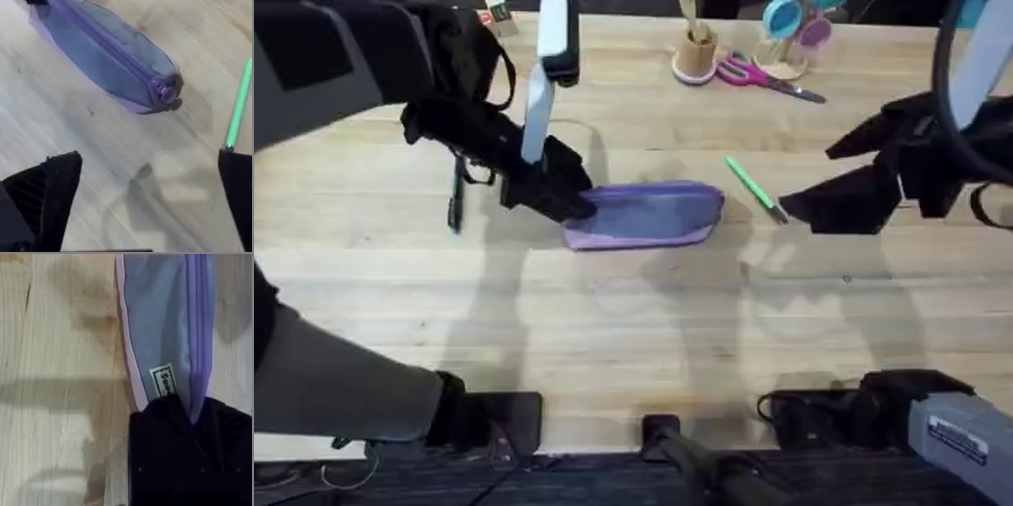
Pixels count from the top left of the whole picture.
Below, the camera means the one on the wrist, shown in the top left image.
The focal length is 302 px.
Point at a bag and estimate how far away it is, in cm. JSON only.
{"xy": [104, 47], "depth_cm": 31.1}
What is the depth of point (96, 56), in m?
0.326
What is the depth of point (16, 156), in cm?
41.8
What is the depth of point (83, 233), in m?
0.400
